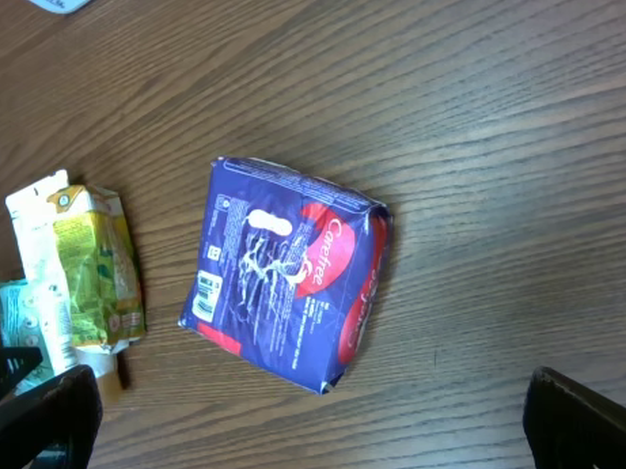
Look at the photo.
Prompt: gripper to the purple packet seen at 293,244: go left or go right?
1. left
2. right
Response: 1

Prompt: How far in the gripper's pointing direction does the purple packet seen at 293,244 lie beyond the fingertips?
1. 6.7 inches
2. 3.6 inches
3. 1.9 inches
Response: 1

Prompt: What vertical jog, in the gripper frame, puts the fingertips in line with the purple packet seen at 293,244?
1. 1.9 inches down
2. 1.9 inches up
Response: 1

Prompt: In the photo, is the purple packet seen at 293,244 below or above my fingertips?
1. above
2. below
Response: 1

